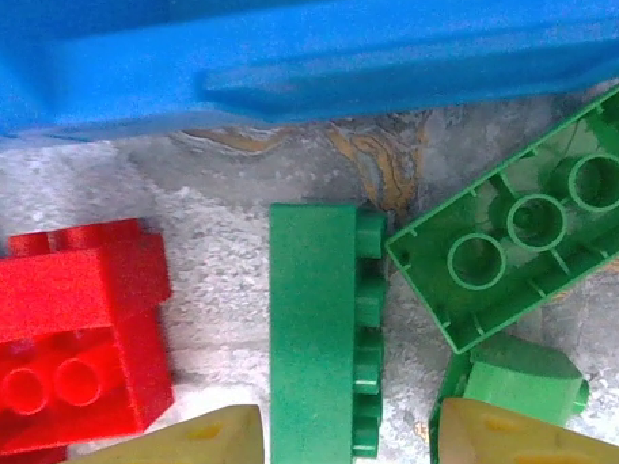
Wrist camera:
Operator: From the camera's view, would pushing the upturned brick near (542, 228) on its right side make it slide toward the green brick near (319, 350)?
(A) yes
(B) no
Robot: (A)
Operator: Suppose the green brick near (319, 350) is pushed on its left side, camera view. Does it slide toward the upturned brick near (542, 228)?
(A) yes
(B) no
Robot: (A)
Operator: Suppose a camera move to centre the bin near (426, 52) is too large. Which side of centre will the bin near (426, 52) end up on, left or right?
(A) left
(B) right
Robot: (A)
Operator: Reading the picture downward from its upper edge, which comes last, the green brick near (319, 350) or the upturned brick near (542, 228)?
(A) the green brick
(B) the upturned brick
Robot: (A)
